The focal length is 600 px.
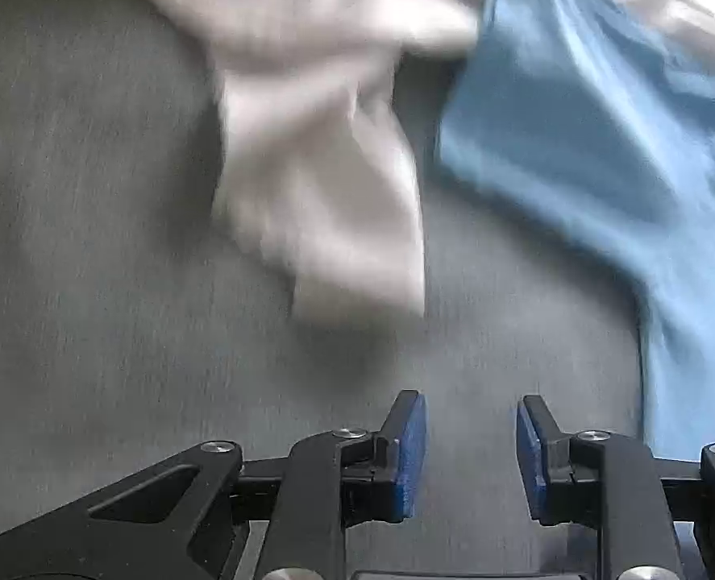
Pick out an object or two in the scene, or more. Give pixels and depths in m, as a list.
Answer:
- grey blanket (26,221): 0.159 m

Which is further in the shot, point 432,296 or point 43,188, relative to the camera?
point 432,296

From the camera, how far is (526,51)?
231mm

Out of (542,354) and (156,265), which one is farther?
(542,354)

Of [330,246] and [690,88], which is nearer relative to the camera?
[330,246]

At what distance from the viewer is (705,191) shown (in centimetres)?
27.0

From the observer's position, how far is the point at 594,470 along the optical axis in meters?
0.094

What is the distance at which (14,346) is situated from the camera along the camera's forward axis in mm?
146

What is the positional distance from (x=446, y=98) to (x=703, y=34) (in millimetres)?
203

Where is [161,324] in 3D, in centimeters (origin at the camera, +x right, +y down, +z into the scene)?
(-5.5, 1.0, 16.4)

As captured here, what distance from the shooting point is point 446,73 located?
9.30 inches

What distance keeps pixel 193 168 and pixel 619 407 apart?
171mm

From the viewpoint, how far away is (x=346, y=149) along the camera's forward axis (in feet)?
0.647

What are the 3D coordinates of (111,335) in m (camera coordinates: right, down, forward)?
(-0.068, 0.012, 0.158)

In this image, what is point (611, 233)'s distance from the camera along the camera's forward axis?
0.774ft

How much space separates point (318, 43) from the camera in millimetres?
203

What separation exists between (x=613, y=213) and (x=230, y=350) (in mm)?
168

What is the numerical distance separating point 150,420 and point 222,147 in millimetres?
88
